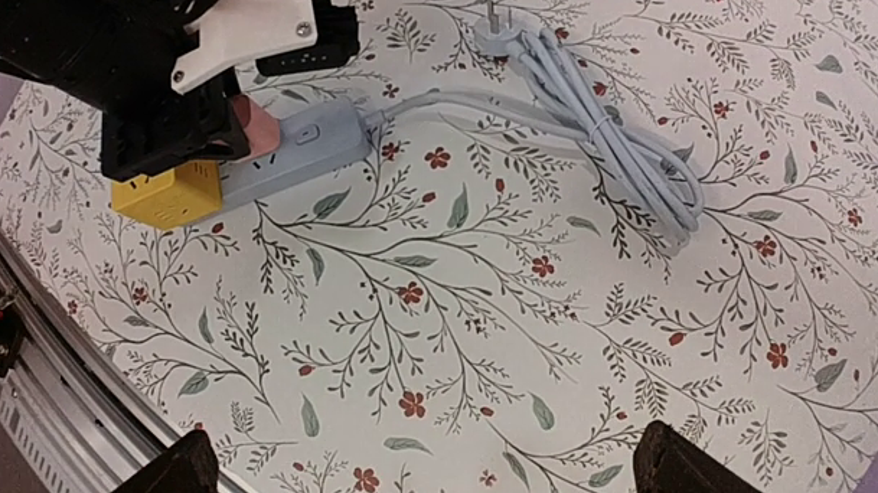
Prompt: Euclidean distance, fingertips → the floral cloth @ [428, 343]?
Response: around 22.1 centimetres

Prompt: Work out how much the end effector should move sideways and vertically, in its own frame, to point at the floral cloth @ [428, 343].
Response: right 0.5 centimetres, down 12.4 centimetres

